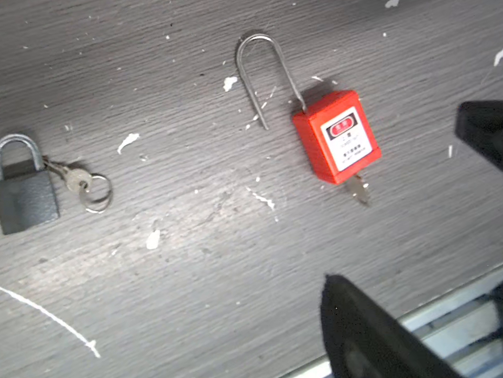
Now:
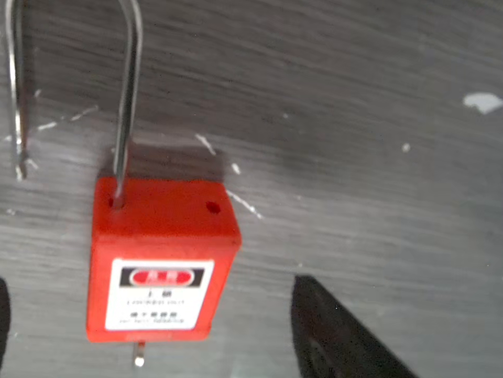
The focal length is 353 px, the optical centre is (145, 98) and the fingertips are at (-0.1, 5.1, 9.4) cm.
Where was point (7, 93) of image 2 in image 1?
[247, 98]
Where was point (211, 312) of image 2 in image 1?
[371, 134]
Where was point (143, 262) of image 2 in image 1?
[330, 121]
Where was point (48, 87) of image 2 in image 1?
[258, 88]
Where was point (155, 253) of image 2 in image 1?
[332, 114]
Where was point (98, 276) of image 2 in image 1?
[319, 140]
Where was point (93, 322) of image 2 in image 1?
[332, 169]
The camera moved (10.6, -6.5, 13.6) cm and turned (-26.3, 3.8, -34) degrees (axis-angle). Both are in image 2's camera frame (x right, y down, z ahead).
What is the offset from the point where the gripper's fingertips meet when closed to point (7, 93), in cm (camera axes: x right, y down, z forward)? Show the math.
Match in image 1: (247, 98)
Lens distortion: small
With the camera's turn undone = (247, 98) rotated by (26.3, -3.8, 34) degrees = (260, -7)
Disparity in x = 260 - 7 = 253 px
Pixels from centre = 260 - 145 = 115 px
Depth = (focal length * move right - pixels from centre * move ahead) / disparity = (353 * 10.6 - 115 * 13.6) / 253 = (3741.8 - 1564) / 253 = 2177.8 / 253 = 8.6 cm
Right of the camera = (x - centre x) * depth / focal length = (7 - 145) * 8.6 / 353 = -3.4 cm
Down from the camera = (y - centre y) * depth / focal length = (93 - 98) * 8.6 / 353 = -0.1 cm
Offset = (right, down, depth) - fingertips = (-3.4, -0.1, 8.6) - (-0.1, 5.1, 9.4) = (-3.3, -5.2, -0.8) cm
If I closed now, would that point be between the fingertips? no
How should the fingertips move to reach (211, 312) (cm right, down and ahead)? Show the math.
Match in image 1: (371, 134)
Lens distortion: small
With the camera's turn undone = (371, 134) rotated by (26.3, -3.8, 34) degrees = (326, 90)
Disparity in y = 90 - 312 = -222 px
Pixels from centre = 90 - 98 = -8 px
Depth = (focal length * move down - pixels from centre * move ahead) / disparity = (353 * (-6.5) - (-8) * 13.6) / (-222) = (-2294.5 - (-108.8)) / (-222) = -2185.7 / (-222) = 9.8 cm
Right of the camera ~ 1.8 cm
Down from the camera ~ 5.6 cm
Offset = (right, down, depth) - fingertips = (1.8, 5.6, 9.8) - (-0.1, 5.1, 9.4) = (1.9, 0.5, 0.4) cm
If I closed now, would that point be between the fingertips? yes
